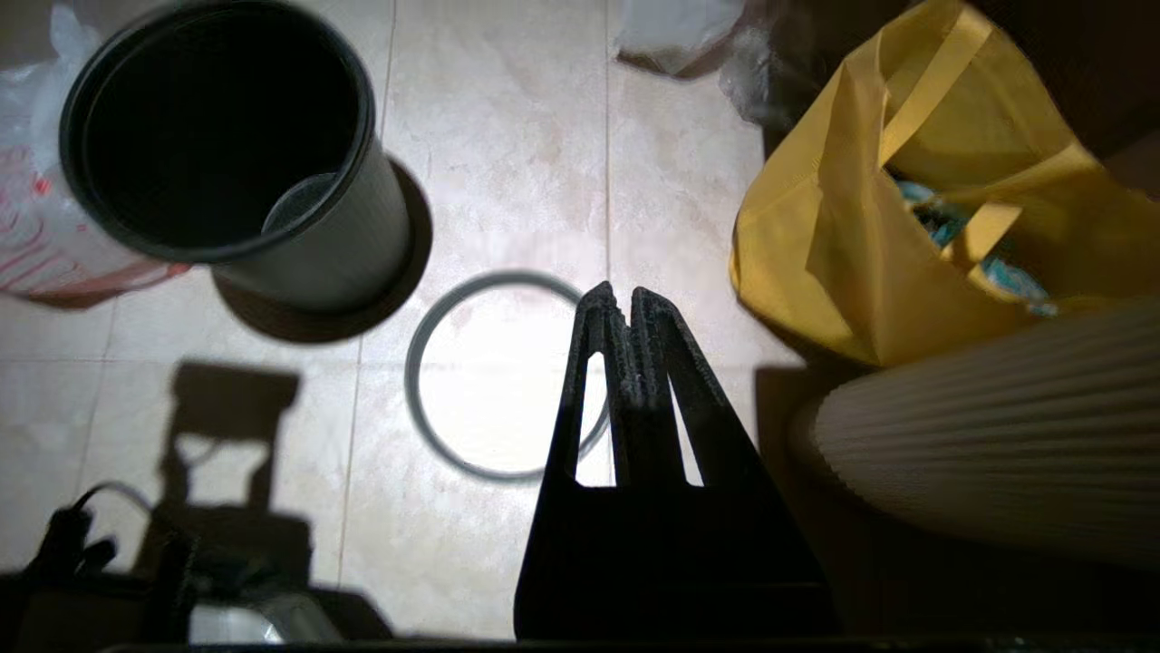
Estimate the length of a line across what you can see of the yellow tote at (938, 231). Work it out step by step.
Real size ≈ 28.7 cm
Edge pixels: (816, 341), (1062, 120)
Apparent size = √((1062 − 816)² + (341 − 120)²) = 331 px
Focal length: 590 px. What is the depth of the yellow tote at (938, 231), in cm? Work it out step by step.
Distance = focal length × real size / apparent size = 590 × 28.7 / 331 = 51.2 cm
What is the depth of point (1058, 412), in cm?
34.0
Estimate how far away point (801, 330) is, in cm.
65.8
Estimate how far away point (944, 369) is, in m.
0.460
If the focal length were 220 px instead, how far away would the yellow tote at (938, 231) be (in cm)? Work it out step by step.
Distance = focal length × real size / apparent size = 220 × 28.7 / 331 = 19.1 cm
